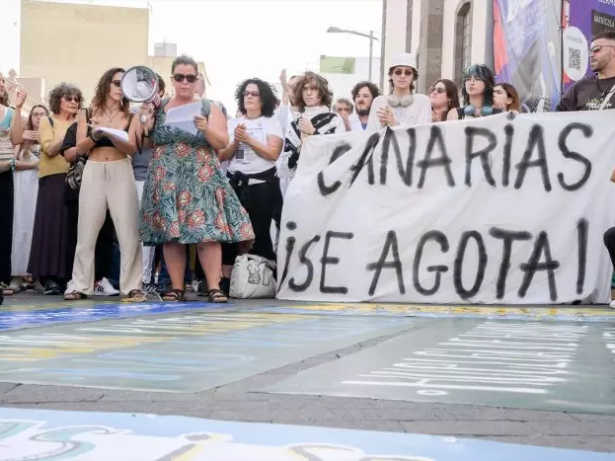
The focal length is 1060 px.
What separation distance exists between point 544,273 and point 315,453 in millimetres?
5820

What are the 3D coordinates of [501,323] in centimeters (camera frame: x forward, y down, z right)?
(581, 51, 107)

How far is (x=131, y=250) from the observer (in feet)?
25.3

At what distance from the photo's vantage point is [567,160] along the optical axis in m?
7.82

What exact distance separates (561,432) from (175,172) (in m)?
5.46

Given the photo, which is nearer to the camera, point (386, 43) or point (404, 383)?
point (404, 383)

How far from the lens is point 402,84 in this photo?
28.0ft

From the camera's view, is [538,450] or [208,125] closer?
[538,450]

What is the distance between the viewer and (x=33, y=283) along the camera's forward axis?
9699mm

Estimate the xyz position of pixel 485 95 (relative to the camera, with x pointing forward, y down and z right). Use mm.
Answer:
(8415, -1076, 1414)

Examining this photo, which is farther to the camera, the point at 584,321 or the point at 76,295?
the point at 76,295

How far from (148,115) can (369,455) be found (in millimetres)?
5681

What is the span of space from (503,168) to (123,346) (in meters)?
4.46

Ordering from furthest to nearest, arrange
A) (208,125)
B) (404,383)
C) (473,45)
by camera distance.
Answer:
(473,45) → (208,125) → (404,383)

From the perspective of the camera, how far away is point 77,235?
27.3 ft

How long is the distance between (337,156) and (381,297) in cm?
128

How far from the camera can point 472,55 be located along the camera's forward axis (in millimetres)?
18845

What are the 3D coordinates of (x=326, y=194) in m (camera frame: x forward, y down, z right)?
(8.44, -0.28, 0.15)

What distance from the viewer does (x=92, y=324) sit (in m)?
5.43

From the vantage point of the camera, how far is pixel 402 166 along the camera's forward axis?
828cm

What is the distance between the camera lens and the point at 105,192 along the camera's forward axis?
25.6ft

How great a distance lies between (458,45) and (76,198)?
44.5 ft

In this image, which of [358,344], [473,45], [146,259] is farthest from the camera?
[473,45]
